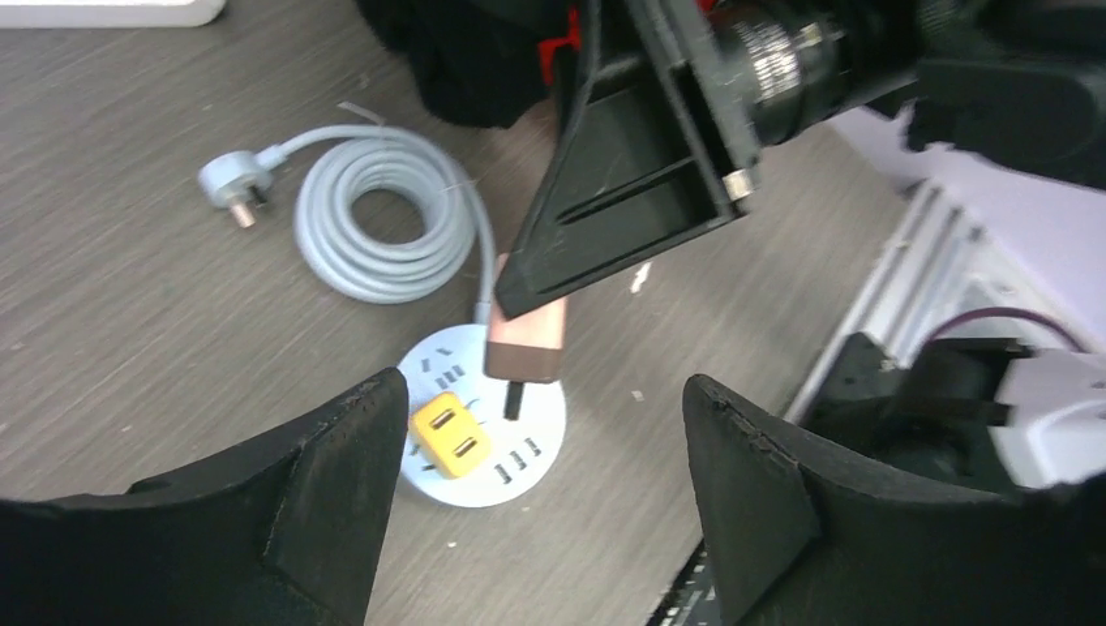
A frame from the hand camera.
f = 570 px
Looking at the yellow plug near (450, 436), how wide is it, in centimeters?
2.8 centimeters
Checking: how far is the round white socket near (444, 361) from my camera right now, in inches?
13.2 inches
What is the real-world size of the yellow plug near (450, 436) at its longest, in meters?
0.039 meters
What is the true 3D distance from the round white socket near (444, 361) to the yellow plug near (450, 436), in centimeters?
6.6 centimeters
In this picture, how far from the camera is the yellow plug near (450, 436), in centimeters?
28.0 centimeters
